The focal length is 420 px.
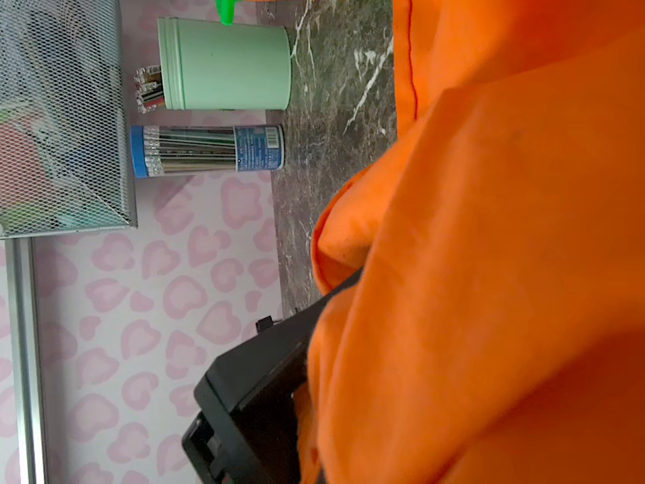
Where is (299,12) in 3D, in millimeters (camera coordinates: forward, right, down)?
(492, -25, -257)

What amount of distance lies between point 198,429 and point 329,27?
0.346 metres

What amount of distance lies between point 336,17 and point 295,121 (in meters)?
0.196

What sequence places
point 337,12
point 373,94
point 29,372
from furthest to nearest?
point 29,372
point 337,12
point 373,94

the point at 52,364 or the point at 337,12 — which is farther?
the point at 52,364

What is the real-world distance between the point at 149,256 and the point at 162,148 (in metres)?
0.251

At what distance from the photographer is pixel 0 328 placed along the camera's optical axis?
721 mm

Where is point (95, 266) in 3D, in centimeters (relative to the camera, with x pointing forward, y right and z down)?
(75.7, -37.7, 3.4)

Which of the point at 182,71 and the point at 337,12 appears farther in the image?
the point at 182,71

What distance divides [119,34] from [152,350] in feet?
1.613

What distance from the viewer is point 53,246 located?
2.410 feet

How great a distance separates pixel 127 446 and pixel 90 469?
60 millimetres

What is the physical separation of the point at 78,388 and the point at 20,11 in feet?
1.809

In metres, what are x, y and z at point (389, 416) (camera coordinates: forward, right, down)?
(0.076, 0.012, 0.028)

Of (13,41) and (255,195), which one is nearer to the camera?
(13,41)

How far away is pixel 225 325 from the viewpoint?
82.8 centimetres

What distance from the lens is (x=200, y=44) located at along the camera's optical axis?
51.6 centimetres

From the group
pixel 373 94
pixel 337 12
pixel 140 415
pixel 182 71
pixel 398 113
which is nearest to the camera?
pixel 398 113

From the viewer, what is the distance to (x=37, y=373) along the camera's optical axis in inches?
28.40

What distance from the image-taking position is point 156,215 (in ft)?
2.560

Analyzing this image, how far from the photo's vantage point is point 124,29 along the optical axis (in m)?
0.736

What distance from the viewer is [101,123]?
651 millimetres

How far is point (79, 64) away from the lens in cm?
64.1
